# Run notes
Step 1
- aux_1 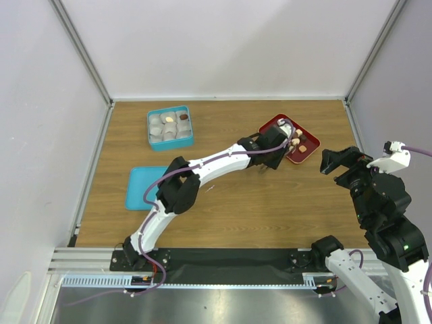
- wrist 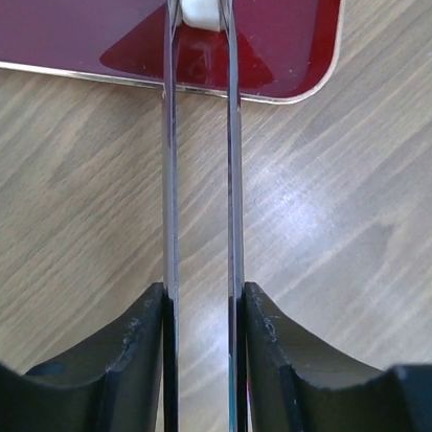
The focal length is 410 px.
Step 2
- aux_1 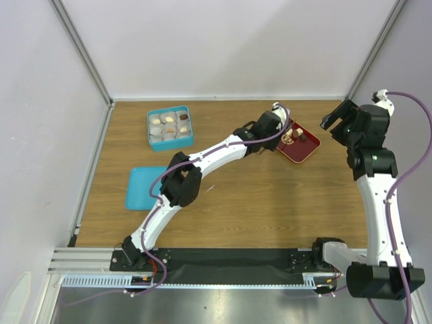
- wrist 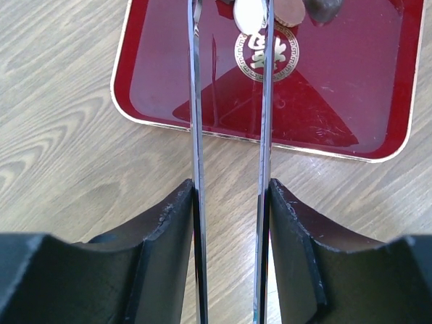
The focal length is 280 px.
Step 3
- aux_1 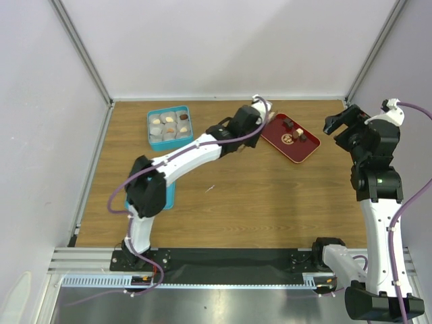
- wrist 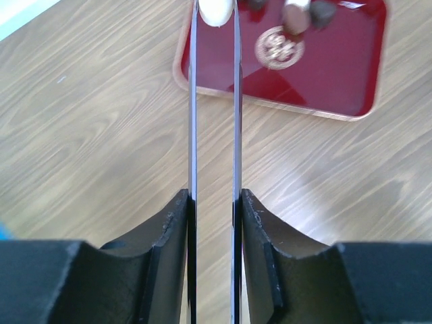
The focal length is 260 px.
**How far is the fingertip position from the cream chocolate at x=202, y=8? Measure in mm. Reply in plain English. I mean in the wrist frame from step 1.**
My estimate: 130 mm.

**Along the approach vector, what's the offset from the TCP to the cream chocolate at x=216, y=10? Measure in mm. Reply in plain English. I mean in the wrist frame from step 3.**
I'd say 110 mm.

